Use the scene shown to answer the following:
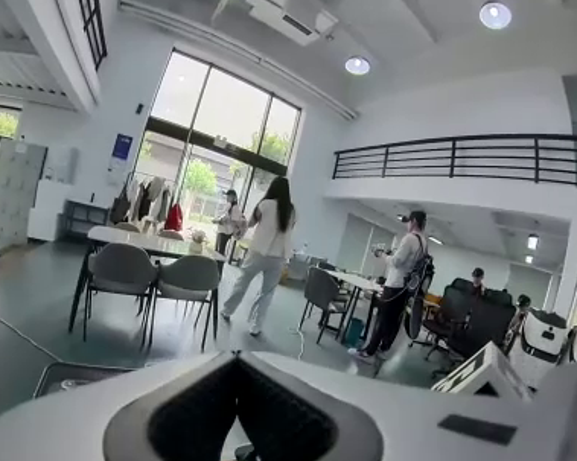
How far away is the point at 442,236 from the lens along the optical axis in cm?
663.9

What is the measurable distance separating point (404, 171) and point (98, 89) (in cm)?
606.3

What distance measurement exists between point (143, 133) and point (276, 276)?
3.81 meters

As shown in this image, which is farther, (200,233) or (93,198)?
(93,198)

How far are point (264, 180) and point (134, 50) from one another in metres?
4.02

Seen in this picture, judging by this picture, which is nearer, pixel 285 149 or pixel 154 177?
pixel 154 177

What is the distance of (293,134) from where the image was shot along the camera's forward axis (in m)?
5.74

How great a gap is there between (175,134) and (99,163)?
5.343 feet

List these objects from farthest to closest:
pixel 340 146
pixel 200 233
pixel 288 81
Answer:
pixel 340 146, pixel 288 81, pixel 200 233

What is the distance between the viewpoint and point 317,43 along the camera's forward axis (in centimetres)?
479.9

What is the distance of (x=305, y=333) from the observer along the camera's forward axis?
2.65m

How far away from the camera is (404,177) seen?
471.3cm

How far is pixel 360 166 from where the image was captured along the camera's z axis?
5.67 m

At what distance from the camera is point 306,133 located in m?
5.68

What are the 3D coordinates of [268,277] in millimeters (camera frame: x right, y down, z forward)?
(-195, 487, 2343)

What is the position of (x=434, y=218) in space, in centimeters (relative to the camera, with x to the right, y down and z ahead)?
(360.9, -31.1, 548.2)

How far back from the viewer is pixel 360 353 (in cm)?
245.5

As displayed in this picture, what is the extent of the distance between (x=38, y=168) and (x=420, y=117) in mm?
7440

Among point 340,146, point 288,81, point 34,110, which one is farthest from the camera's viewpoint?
point 340,146

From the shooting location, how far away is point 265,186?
17.886 feet

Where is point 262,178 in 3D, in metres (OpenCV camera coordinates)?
(-0.588, -1.230, 5.392)

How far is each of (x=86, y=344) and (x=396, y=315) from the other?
293.4 centimetres

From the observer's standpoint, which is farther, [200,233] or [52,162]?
[52,162]
